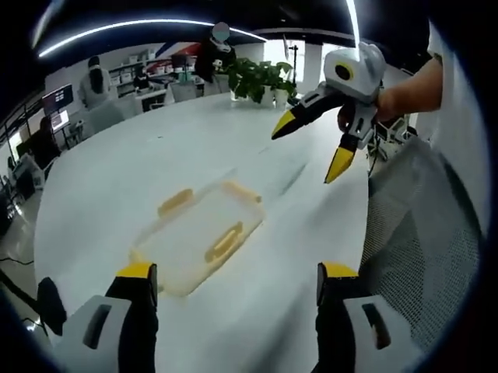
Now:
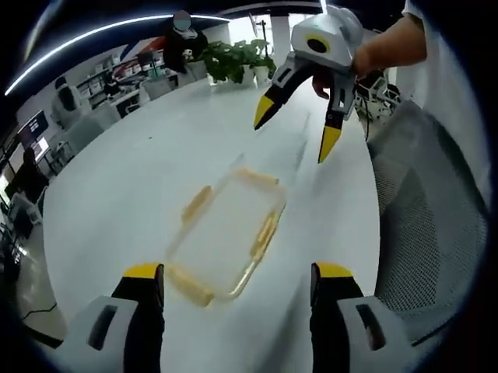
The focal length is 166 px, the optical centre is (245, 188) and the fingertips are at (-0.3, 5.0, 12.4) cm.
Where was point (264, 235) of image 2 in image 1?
[224, 245]
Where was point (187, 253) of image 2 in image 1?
[153, 244]
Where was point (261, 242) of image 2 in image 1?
[218, 251]
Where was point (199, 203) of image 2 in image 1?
[177, 202]
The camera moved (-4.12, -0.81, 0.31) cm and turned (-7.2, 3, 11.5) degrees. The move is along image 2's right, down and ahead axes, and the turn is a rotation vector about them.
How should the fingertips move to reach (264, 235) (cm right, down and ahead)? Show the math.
In image 1: (224, 245)
Lens distortion: small
Without the rotation = (224, 245) rotated by (7.2, -3, -11.5) degrees = (225, 227)
Shift in x = 225 − 264 = -39 px
Pixels from centre = 225 − 245 = -20 px
Depth = (focal length × move right − pixels from centre × move ahead) / shift = (166 × (-4.12) − (-20) × 0.31) / (-39) = (-683.92 − (-6.2)) / (-39) = -677.72 / (-39) = 17.4 cm
Right of the camera ≈ 2.1 cm
Down from the camera ≈ 5.1 cm
Offset = (right, down, depth) − fingertips = (2.1, 5.1, 17.4) − (-0.3, 5.0, 12.4) = (2.4, 0.1, 5.0) cm
Would closing now pinch that exact spot? no
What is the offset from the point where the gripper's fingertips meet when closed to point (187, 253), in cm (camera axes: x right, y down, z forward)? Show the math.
In image 1: (153, 244)
Lens distortion: too large to triangulate
Depth ≈ 18.7 cm
Right of the camera ≈ -7.3 cm
Down from the camera ≈ 8.2 cm
Offset = (right, down, depth) − fingertips = (-7.3, 8.2, 18.7) − (-0.3, 5.0, 12.4) = (-7.0, 3.2, 6.3) cm
Would closing now pinch that exact spot? no
